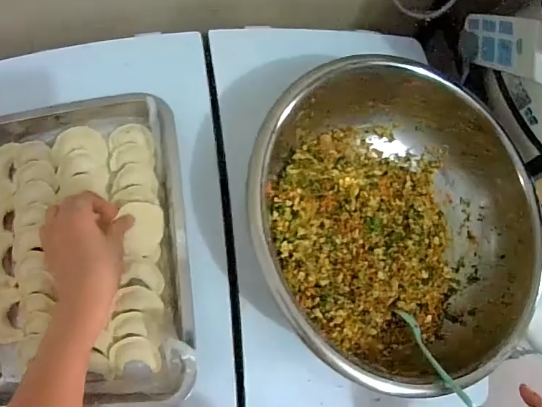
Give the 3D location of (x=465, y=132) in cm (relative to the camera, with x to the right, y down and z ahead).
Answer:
(28.0, -10.7, 57.9)

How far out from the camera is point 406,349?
0.47m

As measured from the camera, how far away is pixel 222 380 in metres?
0.46

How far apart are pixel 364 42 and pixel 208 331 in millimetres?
459

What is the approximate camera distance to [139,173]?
491 millimetres

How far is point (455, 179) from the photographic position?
0.56 metres

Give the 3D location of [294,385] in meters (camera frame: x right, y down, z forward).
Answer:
(0.033, 0.203, 0.471)

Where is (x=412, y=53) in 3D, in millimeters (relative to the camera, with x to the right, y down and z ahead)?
(226, -232, 630)

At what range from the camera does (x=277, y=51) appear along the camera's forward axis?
581mm

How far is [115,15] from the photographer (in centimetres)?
61.2

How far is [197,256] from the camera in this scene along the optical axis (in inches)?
19.47

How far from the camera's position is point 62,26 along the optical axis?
586 mm

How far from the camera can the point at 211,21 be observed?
2.111ft
